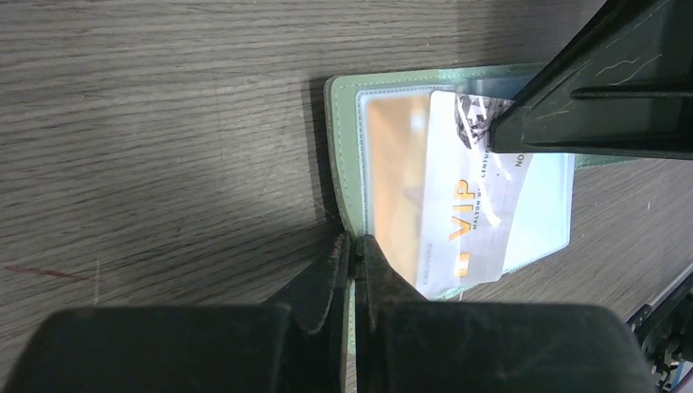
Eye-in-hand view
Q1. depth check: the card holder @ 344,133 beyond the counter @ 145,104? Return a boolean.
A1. True

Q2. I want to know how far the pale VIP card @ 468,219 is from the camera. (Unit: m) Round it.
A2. 0.18

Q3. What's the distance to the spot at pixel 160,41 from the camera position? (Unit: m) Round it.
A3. 0.11

